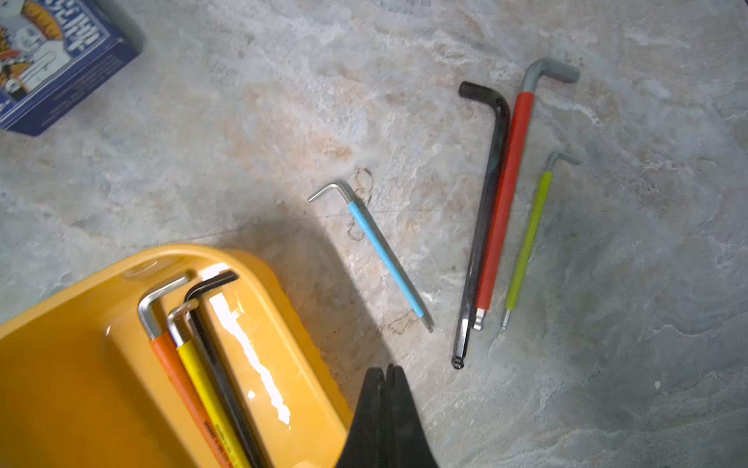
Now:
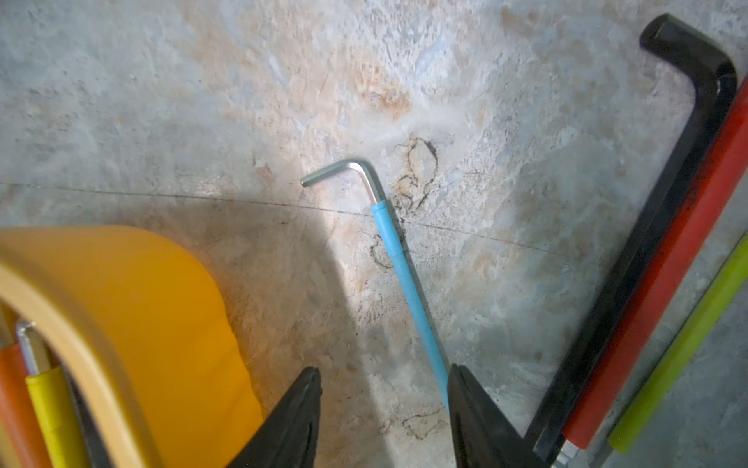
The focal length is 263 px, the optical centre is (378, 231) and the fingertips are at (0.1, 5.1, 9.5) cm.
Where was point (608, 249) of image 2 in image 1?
[474, 200]
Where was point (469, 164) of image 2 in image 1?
[389, 174]
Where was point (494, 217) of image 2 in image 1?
[410, 198]
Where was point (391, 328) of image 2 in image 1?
[369, 273]
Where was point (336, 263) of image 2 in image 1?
[331, 244]
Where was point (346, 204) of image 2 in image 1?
[329, 211]
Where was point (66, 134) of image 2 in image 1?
[171, 211]
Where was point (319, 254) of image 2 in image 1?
[320, 242]
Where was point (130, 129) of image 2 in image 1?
[206, 200]
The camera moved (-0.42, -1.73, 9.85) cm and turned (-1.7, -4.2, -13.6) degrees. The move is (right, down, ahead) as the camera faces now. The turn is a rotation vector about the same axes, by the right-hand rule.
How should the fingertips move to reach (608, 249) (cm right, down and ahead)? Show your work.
Same point in image 1: (474, 200)
Lens distortion: small
Corrected for the turn = (474, 200) rotated by (1.7, 4.2, 13.6) degrees = (502, 218)
Shift in x = 502 − 608 = -106 px
Pixels from centre = 502 − 378 = 124 px
Depth = (focal length × move right − pixels from centre × move ahead) ÷ shift = (263 × (-0.42) − 124 × 9.85) ÷ (-106) = (-110.46 − 1221.4) ÷ (-106) = -1331.86 ÷ (-106) = 12.6 cm
Right of the camera = (x − centre x) × depth ÷ focal length = (608 − 378) × 12.6 ÷ 263 = 11.0 cm
Down from the camera = (y − centre y) × depth ÷ focal length = (249 − 231) × 12.6 ÷ 263 = 0.9 cm
From the fingertips = (right, down, depth) − fingertips = (11.0, 0.9, 12.6) − (0.1, 5.1, 9.5) = (10.9, -4.2, 3.1) cm
Would the fingertips close on that exact spot? no
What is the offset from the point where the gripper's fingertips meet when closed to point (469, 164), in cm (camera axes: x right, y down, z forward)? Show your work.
Same point in image 1: (389, 174)
Lens distortion: small
Corrected for the turn = (389, 174) rotated by (1.7, 4.2, 13.6) degrees = (423, 172)
Shift in x = 423 − 469 = -46 px
Pixels from centre = 423 − 378 = 45 px
Depth = (focal length × move right − pixels from centre × move ahead) ÷ shift = (263 × (-0.42) − 45 × 9.85) ÷ (-46) = (-110.46 − 443.25) ÷ (-46) = -553.71 ÷ (-46) = 12.0 cm
Right of the camera ≈ 4.1 cm
Down from the camera ≈ -2.8 cm
From the fingertips = (right, down, depth) − fingertips = (4.1, -2.8, 12.0) − (0.1, 5.1, 9.5) = (4.0, -7.9, 2.5) cm
Would the fingertips close on that exact spot? no
